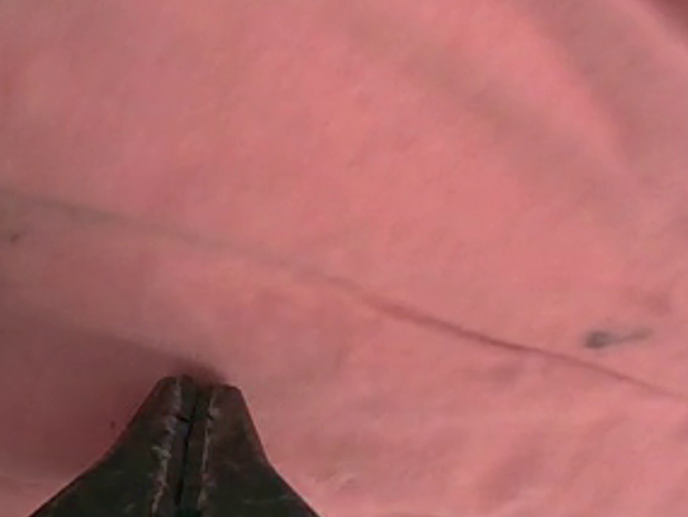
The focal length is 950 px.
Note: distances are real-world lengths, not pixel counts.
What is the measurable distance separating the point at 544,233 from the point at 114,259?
6.7 cm

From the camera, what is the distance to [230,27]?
5.07 inches

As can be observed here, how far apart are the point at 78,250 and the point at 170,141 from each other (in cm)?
2.0

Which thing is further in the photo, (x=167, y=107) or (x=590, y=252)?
(x=590, y=252)

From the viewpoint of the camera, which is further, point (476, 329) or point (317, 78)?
point (476, 329)

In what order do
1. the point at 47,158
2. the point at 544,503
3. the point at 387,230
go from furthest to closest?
the point at 544,503
the point at 387,230
the point at 47,158

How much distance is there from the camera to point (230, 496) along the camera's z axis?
0.10 m

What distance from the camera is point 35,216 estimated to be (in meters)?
0.13

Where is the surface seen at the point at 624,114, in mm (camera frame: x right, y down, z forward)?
(43, -22, 155)

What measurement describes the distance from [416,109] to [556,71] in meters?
0.02

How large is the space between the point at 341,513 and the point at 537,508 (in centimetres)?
3.7

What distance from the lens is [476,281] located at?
0.15m

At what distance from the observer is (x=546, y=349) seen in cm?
16.3

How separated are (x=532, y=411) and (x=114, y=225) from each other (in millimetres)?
79

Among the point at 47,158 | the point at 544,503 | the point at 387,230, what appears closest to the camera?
the point at 47,158

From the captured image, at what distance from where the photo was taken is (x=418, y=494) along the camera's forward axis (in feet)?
0.53

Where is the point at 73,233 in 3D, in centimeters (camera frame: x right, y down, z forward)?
(-3.8, -0.4, 13.0)

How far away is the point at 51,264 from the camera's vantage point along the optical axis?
131 mm

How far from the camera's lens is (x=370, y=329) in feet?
0.50

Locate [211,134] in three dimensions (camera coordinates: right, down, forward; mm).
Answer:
(-19, -17, 133)

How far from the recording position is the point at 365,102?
139 millimetres

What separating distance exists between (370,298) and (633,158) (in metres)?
0.05
